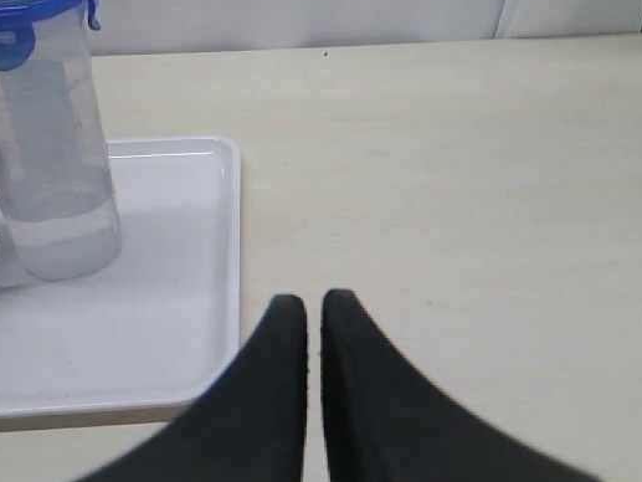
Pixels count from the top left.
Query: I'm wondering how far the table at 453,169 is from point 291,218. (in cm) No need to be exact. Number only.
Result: 14
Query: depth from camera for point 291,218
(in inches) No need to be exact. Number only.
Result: 17
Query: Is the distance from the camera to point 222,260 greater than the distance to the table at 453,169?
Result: No.
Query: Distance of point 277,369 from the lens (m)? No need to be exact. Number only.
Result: 0.09
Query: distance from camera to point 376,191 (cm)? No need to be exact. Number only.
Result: 47
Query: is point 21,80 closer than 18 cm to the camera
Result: No.
